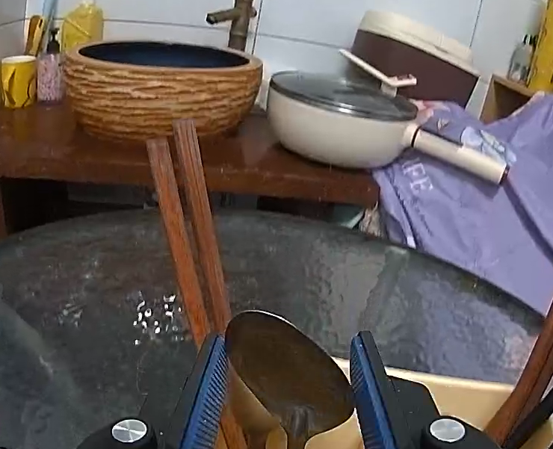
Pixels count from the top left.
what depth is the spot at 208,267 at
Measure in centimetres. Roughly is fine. Maybe 15 centimetres.
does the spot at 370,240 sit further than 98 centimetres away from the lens No
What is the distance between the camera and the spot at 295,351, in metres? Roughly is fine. Maybe 0.13 metres.
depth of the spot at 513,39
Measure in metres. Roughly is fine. The spot at 513,39 sits about 1.15 metres away.
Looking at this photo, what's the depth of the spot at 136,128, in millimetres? The spot at 136,128 sits about 720 millimetres away.
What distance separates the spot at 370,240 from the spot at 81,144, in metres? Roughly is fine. They're about 0.51 metres apart.
